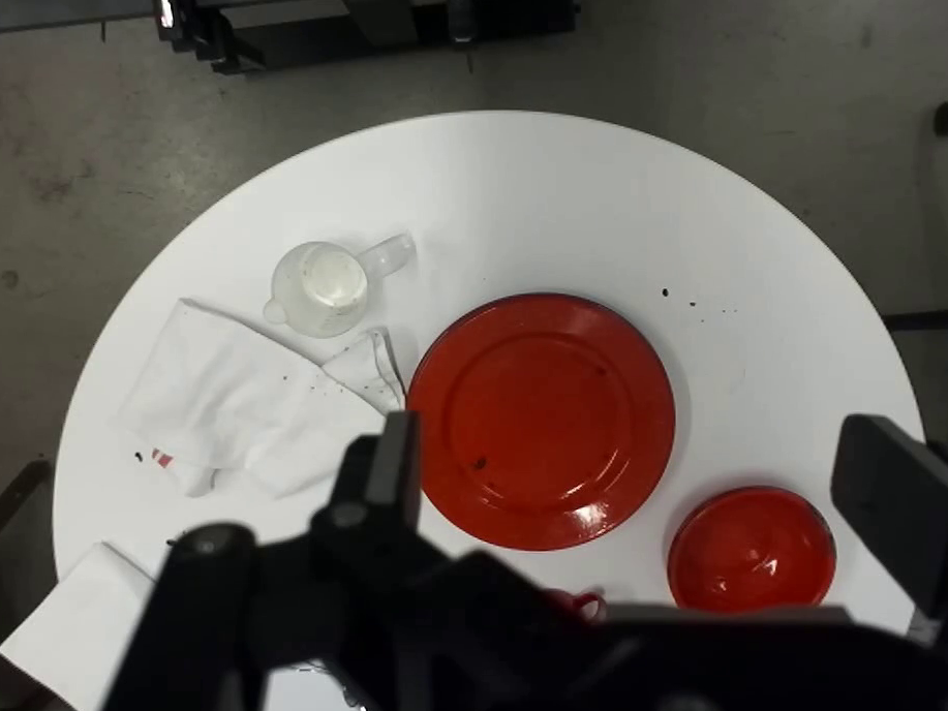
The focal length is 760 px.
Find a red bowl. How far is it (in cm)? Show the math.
Position in the image: (751, 550)
Edge pixels: (670, 549), (835, 549)
Span in pixels = 835 − 670 = 165 px
Real span ≈ 16.4 cm
Distance from the camera = focal length × real span ÷ span in pixels = 760 × 16.4 ÷ 165 = 75.5 cm
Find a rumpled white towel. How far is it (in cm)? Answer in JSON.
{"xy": [244, 395], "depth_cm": 74.9}
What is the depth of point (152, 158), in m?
1.420
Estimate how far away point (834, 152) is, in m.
1.434
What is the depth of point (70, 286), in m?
1.476
